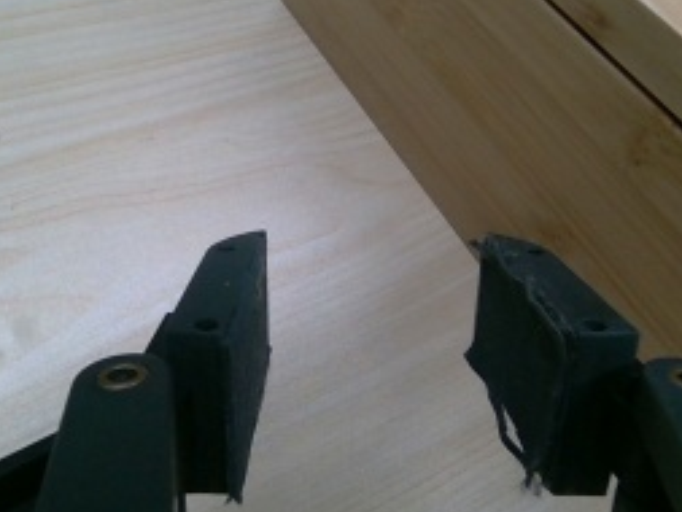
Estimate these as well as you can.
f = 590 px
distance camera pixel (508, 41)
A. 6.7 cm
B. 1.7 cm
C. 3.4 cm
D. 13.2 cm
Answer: D. 13.2 cm
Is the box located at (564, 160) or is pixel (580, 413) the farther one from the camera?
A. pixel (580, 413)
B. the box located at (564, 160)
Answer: B. the box located at (564, 160)
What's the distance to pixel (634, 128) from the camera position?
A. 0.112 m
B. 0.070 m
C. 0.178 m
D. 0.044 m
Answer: A. 0.112 m
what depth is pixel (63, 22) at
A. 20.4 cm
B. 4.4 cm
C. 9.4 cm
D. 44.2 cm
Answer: A. 20.4 cm
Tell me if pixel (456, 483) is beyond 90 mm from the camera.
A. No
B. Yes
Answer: B. Yes
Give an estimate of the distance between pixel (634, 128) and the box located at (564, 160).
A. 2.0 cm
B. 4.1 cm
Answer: A. 2.0 cm
